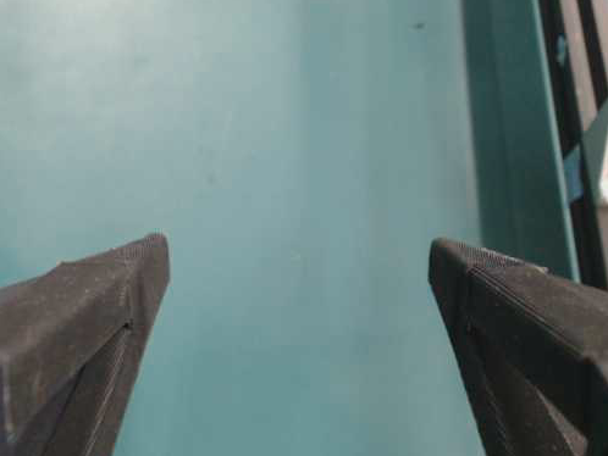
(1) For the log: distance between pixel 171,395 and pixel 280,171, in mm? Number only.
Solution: 93
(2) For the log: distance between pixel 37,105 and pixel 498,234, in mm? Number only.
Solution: 181
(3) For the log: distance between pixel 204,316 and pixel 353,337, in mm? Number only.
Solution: 51
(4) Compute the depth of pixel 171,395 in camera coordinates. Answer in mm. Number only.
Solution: 249
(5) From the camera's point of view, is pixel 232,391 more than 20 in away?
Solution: no
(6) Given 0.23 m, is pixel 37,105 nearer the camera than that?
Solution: no
